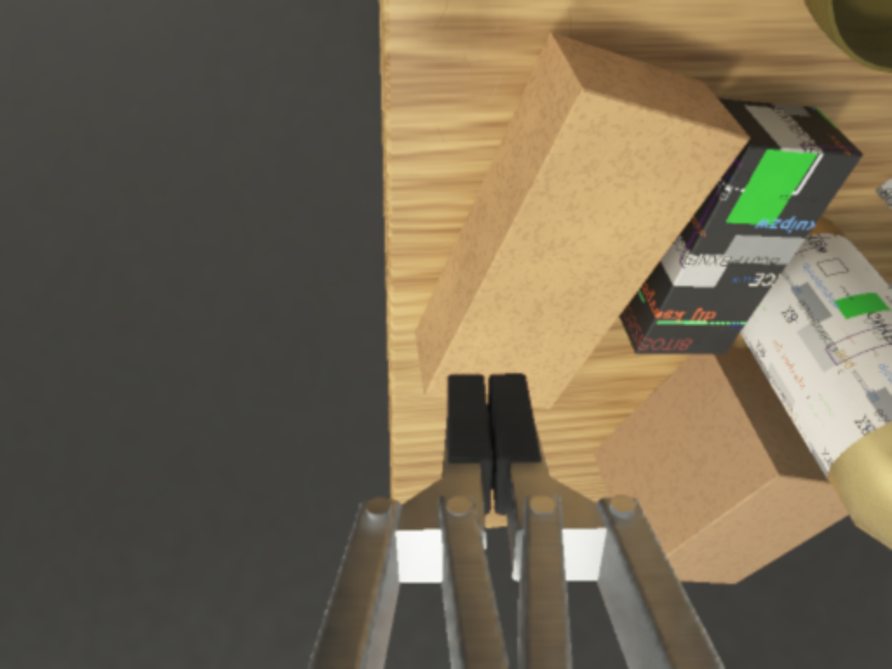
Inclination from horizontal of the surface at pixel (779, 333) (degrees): 90
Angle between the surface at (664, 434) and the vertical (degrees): 0
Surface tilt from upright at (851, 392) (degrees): 0
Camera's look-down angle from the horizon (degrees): 42
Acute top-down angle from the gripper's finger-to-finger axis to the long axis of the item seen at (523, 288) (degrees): 70
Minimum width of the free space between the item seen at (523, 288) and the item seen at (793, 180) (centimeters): 0.7
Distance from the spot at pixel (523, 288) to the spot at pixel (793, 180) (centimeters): 11.6
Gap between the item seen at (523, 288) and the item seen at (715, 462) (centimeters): 10.1
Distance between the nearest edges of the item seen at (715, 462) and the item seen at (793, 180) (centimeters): 3.5
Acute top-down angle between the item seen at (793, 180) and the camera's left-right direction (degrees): 81
